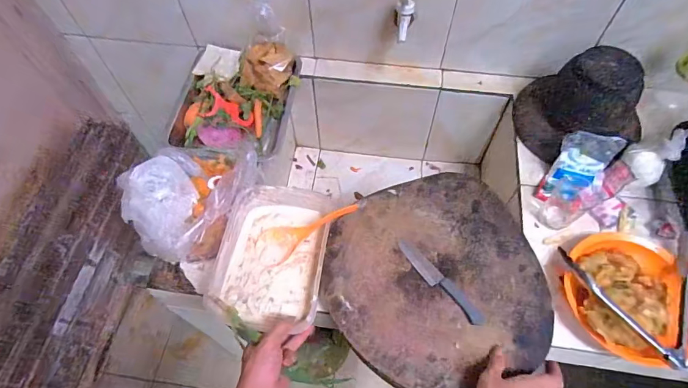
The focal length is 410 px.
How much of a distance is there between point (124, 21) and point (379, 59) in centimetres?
68.6

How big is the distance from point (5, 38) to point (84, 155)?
0.343 m

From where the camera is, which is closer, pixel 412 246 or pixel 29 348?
pixel 412 246

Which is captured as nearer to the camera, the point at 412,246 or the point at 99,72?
the point at 412,246

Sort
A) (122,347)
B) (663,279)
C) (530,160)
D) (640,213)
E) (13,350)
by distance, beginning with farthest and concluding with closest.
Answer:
(122,347) > (13,350) > (530,160) > (640,213) > (663,279)

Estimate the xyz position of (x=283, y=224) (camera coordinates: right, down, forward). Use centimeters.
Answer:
(-11.2, 5.6, 74.8)

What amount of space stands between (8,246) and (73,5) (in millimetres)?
628

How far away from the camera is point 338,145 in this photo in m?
1.154

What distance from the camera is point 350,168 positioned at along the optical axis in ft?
3.732

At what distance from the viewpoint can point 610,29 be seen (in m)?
0.800

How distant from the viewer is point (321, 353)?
1.189m

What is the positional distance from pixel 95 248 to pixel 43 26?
2.083ft

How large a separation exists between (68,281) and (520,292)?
1188 millimetres

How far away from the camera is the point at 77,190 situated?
116.5 cm

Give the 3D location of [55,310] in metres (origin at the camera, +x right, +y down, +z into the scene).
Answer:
(-0.805, 0.325, 1.136)

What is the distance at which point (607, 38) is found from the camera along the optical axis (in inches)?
31.90

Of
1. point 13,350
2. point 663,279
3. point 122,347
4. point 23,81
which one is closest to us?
point 663,279

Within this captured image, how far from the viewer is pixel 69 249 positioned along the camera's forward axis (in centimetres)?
114.2

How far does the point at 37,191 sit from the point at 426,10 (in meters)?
1.095

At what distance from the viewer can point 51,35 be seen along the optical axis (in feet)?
3.646

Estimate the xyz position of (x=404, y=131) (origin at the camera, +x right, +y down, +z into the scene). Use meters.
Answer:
(0.166, -0.171, 1.123)

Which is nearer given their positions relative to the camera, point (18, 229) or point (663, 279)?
point (663, 279)

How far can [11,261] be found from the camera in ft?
3.385
